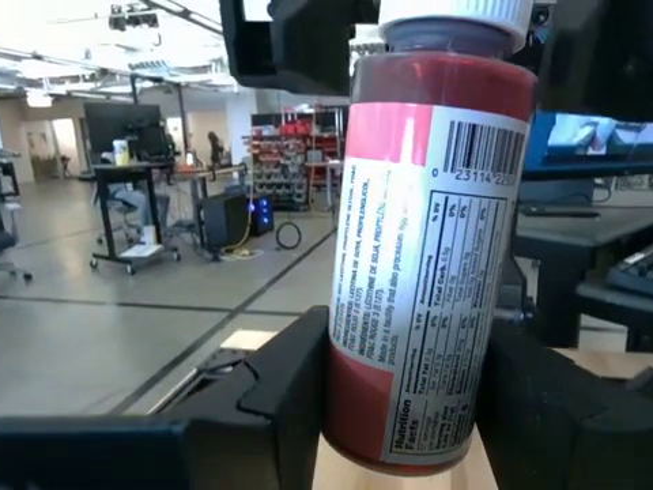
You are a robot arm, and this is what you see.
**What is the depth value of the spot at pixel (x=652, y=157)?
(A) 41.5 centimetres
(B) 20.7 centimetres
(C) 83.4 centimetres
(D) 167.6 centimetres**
C

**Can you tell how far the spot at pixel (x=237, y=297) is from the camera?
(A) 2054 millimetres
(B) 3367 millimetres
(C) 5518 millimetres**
B

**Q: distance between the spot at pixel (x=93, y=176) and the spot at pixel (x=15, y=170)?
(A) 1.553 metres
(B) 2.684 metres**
B

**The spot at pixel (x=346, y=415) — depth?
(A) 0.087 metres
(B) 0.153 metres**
A

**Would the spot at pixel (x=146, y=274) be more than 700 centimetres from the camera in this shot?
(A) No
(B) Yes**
A

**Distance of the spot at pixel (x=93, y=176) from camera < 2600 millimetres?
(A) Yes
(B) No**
B

